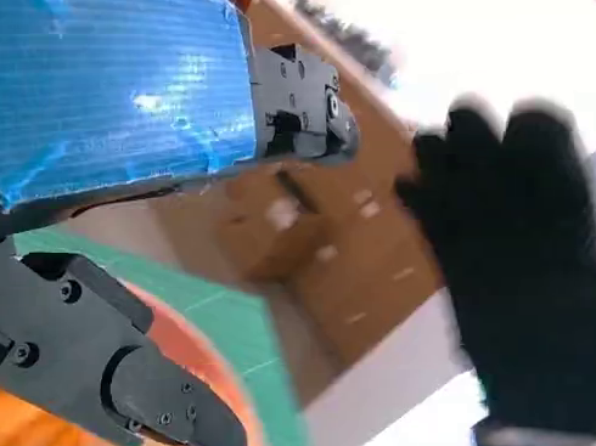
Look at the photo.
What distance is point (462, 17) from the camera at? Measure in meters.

About 2.182m

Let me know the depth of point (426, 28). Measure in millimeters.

About 2285mm

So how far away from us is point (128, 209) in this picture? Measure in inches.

About 68.5in

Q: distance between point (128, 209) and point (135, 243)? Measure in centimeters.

About 19.0cm

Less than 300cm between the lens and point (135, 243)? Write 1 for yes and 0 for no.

1

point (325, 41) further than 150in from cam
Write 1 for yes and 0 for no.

0

